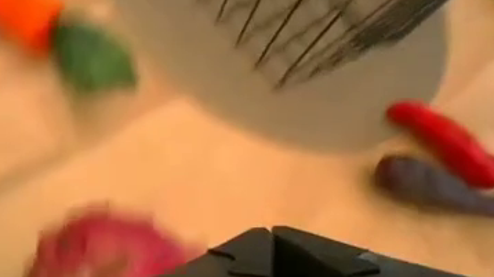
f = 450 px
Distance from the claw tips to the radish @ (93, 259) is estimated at 124 millimeters.
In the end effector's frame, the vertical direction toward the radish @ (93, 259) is down.
